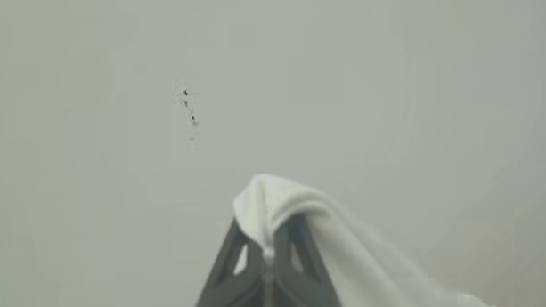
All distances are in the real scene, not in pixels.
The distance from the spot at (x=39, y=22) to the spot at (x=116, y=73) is 9.7 centimetres.
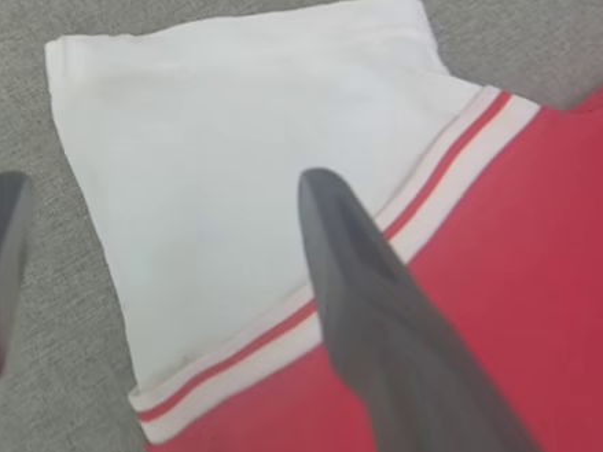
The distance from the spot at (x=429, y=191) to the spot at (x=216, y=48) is 8.9 centimetres.
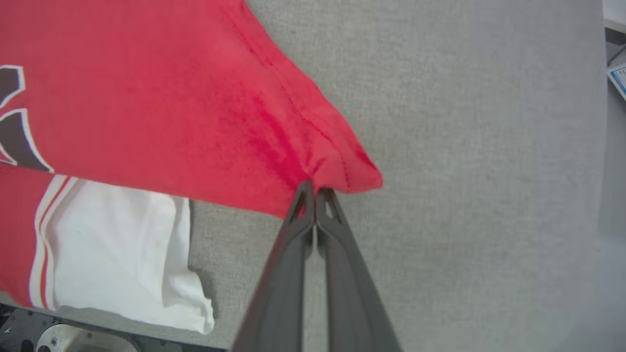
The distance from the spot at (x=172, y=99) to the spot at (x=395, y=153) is 14.0 centimetres.
